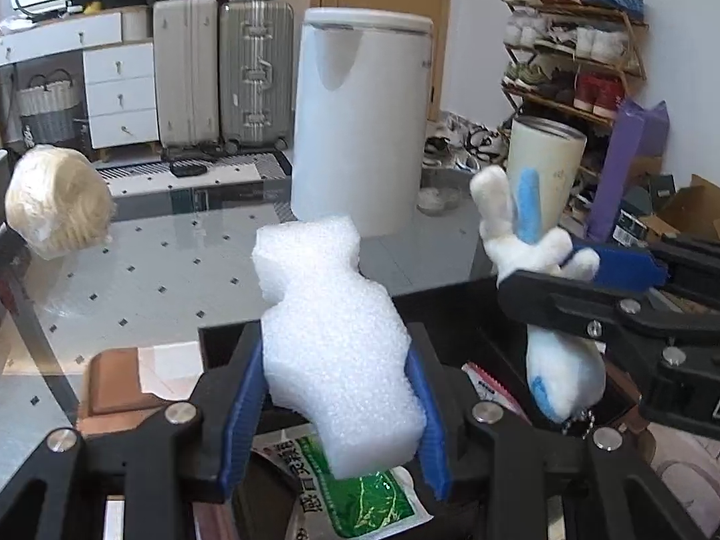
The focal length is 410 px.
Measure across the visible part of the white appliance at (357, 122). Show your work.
Real size: about 13.4 cm
Edges: (295, 117), (426, 129)
Size in pixels = sqrt((426 - 295)^2 + (129 - 117)^2) = 132 px
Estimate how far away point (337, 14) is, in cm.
33.1
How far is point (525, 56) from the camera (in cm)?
172.5
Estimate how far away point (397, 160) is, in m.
0.402
